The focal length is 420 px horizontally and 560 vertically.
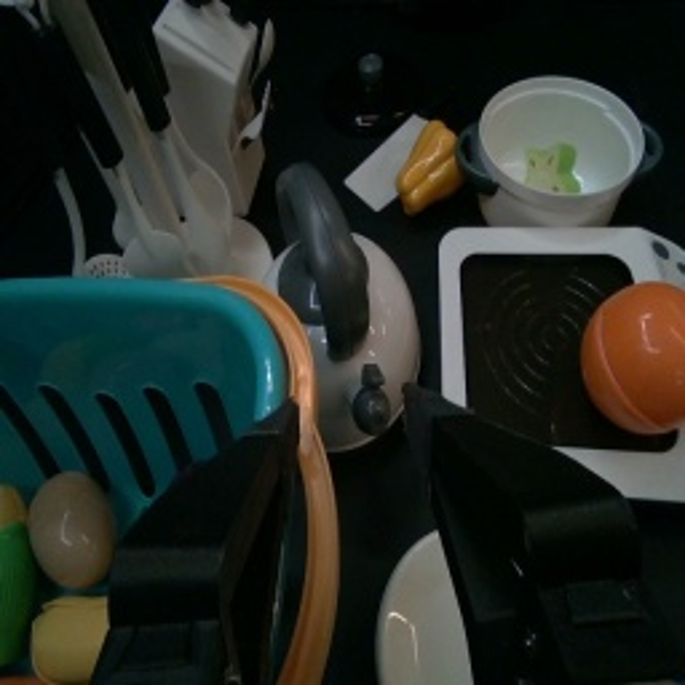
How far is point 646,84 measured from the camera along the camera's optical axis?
443 mm

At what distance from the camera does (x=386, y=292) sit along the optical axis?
28.2 cm

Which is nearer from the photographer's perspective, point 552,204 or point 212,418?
point 212,418

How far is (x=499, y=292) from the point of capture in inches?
13.14

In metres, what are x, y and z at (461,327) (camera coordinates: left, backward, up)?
(-0.090, -0.321, 0.010)

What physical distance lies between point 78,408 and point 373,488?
0.629ft

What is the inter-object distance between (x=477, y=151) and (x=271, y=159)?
219mm

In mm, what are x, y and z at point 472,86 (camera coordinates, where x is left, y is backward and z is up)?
(-146, -475, 222)

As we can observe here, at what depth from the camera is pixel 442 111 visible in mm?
462

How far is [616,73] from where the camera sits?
0.46m

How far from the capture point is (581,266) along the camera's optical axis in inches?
13.20

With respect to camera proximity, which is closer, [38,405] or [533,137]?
[38,405]

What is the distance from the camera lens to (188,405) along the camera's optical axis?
23.7 cm

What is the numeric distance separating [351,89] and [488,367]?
12.13 inches

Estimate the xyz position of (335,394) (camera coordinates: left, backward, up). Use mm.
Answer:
(5, -269, -23)

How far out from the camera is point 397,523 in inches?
11.18

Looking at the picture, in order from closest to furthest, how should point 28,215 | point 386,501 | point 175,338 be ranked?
1. point 175,338
2. point 386,501
3. point 28,215

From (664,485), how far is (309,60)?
50.8 cm

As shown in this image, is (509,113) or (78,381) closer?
(78,381)

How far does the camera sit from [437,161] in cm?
38.4

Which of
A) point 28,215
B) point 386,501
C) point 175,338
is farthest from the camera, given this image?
point 28,215

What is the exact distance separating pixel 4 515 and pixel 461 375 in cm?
30.2

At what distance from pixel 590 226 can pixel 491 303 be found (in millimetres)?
103
